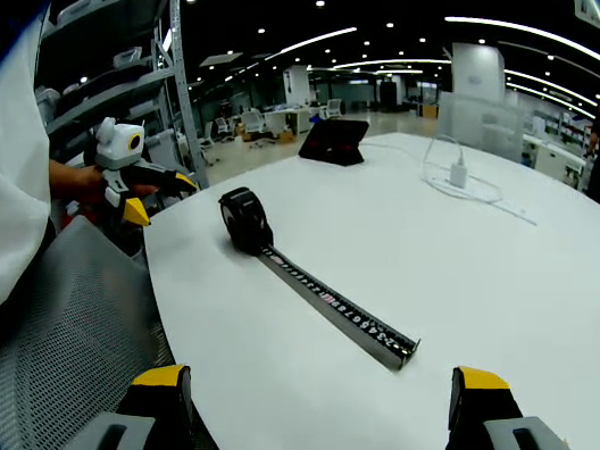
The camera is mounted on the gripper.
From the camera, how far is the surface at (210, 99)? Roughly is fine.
5.2m
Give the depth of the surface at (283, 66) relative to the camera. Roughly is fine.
5.1m
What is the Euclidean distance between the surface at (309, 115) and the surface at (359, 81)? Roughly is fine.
2.3m
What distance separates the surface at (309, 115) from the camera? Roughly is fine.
4.1m
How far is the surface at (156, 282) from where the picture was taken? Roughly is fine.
0.3m
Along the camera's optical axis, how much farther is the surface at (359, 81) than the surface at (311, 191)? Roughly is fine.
4.7m
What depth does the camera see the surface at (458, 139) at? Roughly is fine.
0.9m
